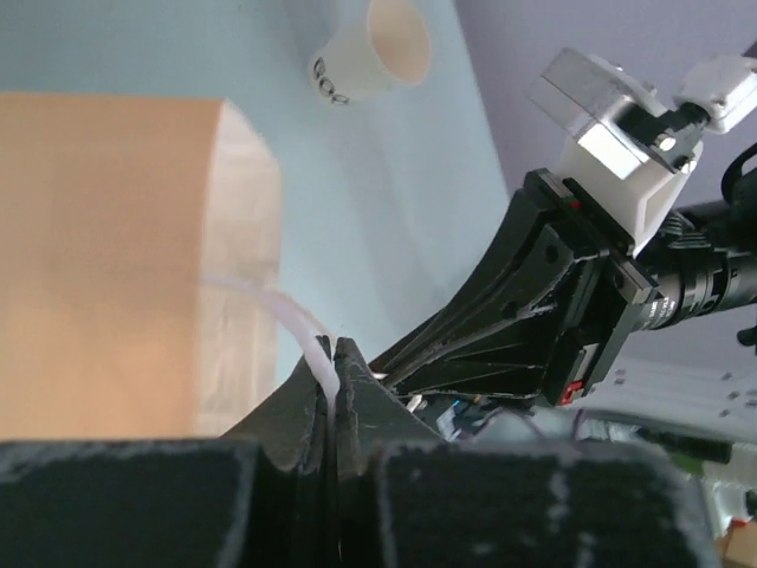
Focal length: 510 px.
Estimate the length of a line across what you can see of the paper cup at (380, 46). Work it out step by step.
Real span: about 12.5 cm
Edge pixels: (309, 67), (427, 33)
Span in the image = sqrt((427 - 309)^2 + (67 - 33)^2) = 123 px
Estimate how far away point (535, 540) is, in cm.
3.0
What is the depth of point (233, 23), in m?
0.492
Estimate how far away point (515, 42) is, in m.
0.753
